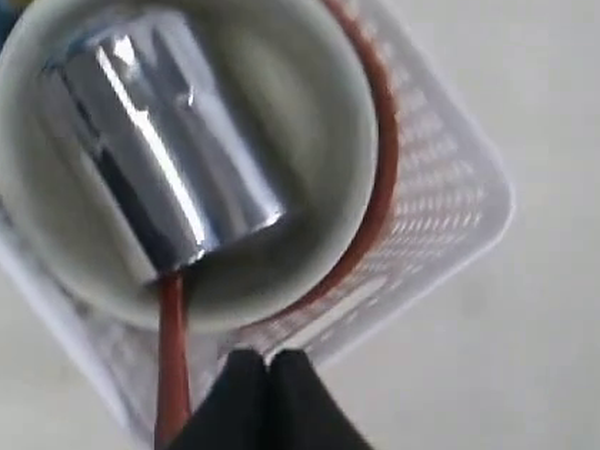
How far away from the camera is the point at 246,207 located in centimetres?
21.3

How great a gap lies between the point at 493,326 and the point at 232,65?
0.574ft

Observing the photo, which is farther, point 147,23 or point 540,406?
point 540,406

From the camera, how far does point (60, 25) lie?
0.724ft

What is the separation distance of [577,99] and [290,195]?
0.185 m

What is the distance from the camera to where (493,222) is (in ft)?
1.084

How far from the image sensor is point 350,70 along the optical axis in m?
0.218

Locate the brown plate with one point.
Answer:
(383, 169)

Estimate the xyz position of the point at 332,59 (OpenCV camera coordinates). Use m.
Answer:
(0.010, -0.051, 0.219)

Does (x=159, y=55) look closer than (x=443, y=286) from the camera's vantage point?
Yes

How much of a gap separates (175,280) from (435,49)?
17.8 cm

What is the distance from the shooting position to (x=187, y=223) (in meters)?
0.210

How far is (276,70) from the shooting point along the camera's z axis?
232 mm

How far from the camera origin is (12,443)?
0.285 m

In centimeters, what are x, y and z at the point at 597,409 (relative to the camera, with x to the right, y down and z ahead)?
(13.4, 8.3, 33.2)

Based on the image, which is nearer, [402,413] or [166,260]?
[166,260]

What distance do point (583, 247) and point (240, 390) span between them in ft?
0.907

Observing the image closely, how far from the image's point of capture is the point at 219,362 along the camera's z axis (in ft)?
0.984
